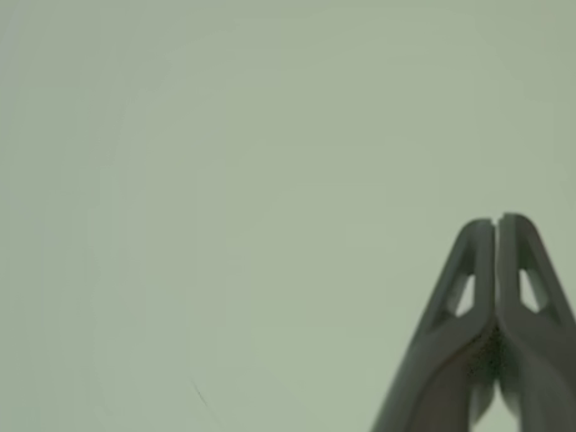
Question: the camera and the spot at pixel (371, 63) more than 0.8 meters apart?
(A) Yes (B) No
Answer: (B)

Question: Ranking the spot at pixel (502, 184) and the spot at pixel (188, 297) by distance from the camera, which comes out farther?
(A) the spot at pixel (188, 297) (B) the spot at pixel (502, 184)
Answer: (A)

Question: Measure how far the spot at pixel (371, 63) and the spot at pixel (322, 370) are from each other.
(A) 0.853 meters (B) 0.566 meters (C) 0.375 meters (D) 0.249 meters
Answer: (C)

Question: How far is the spot at pixel (426, 181) from me, looking through this camera?
(A) 1.095 meters (B) 0.581 meters
Answer: (B)

Question: depth of the spot at pixel (322, 370)
(A) 0.456 meters (B) 0.735 meters
Answer: (B)

Question: At what distance from the camera does the spot at pixel (367, 353) appear?
(A) 0.717 meters (B) 0.334 meters
Answer: (A)

Question: distance camera the spot at pixel (200, 358)
(A) 1.539 meters (B) 0.734 meters (C) 3.227 meters
Answer: (B)

Question: Straight-line distance, the spot at pixel (200, 358) to the spot at pixel (367, 353)?
(A) 0.083 meters (B) 0.182 meters (C) 0.398 meters (D) 0.038 meters
Answer: (B)

